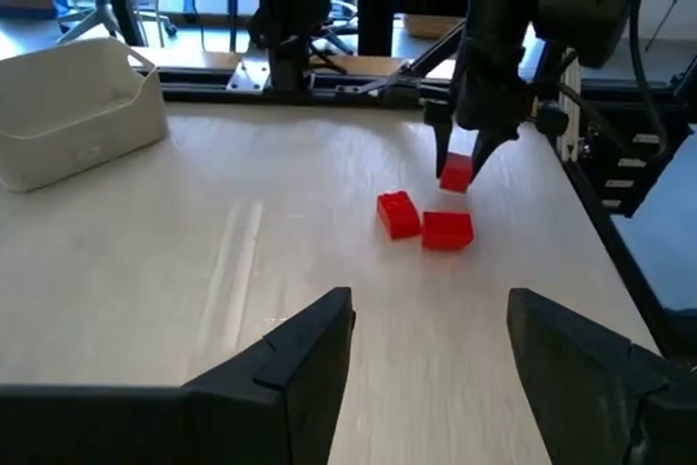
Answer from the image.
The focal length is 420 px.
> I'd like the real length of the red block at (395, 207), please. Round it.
0.05m
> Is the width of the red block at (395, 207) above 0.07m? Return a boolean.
false
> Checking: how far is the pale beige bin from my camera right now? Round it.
0.51m
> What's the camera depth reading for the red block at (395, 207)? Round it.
0.42m
